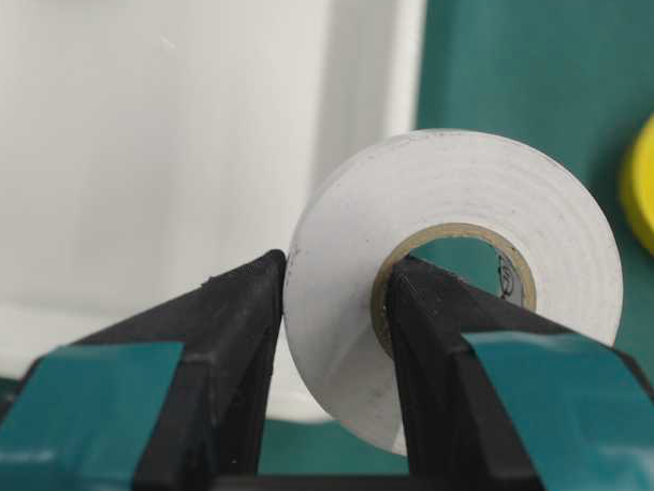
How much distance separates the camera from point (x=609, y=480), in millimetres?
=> It's about 65mm away.
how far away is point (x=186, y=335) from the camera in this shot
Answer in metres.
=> 0.098m from the camera.
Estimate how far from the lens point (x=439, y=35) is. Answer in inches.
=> Its depth is about 11.7in.
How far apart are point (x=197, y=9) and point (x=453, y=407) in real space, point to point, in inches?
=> Somewhere around 10.3in.
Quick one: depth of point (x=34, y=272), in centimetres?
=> That's 28.9cm.
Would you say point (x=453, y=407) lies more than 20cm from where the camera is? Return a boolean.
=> false
